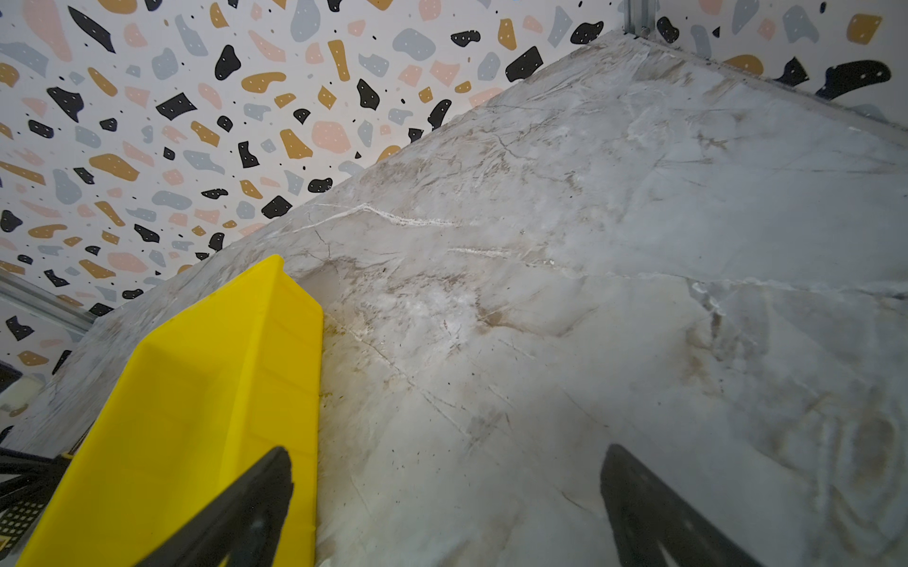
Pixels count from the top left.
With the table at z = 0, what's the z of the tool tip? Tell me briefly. The fingertips are 103mm off the table.
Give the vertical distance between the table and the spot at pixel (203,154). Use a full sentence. Measured up from the table, the spot at pixel (203,154) is at 128mm.
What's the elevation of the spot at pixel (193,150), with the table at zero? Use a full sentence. Measured up from the table, the spot at pixel (193,150) is at 140mm.
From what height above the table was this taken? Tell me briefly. The lens's height over the table is 199mm.
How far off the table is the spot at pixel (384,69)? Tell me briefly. The spot at pixel (384,69) is 94mm above the table.
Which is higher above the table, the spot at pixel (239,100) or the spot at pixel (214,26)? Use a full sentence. Of the spot at pixel (239,100) and the spot at pixel (214,26), the spot at pixel (214,26) is higher.
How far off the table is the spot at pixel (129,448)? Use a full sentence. Relative to the table, the height of the spot at pixel (129,448) is 48mm.
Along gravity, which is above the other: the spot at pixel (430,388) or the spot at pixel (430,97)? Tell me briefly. The one that's higher is the spot at pixel (430,97).
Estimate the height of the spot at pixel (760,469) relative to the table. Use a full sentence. Relative to the table, the height of the spot at pixel (760,469) is 0mm.
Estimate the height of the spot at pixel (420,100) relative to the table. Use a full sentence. Relative to the table, the height of the spot at pixel (420,100) is 34mm.
